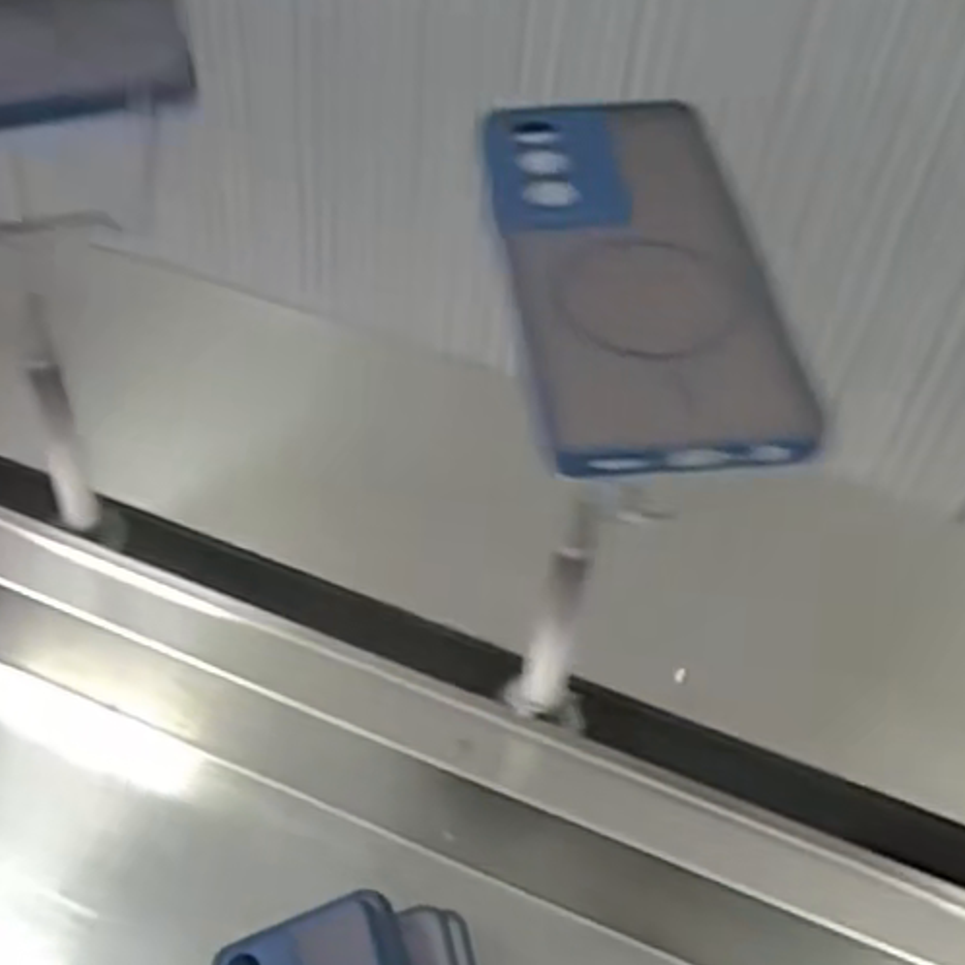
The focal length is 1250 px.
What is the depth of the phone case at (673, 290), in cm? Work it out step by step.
Edge pixels: (607, 103), (687, 473)
Actual size ≈ 11.8 cm
Size in pixels = √((687 - 607)² + (473 - 103)²) = 379 px
Distance from the camera = focal length × actual size / size in pixels = 1250 × 11.8 / 379 = 38.9 cm
